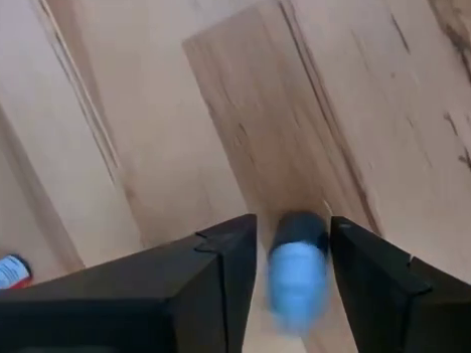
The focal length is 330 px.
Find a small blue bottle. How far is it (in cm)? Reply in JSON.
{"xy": [297, 268], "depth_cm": 9.1}
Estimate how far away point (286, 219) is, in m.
0.115
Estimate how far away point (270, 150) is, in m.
0.111
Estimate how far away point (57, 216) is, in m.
0.145
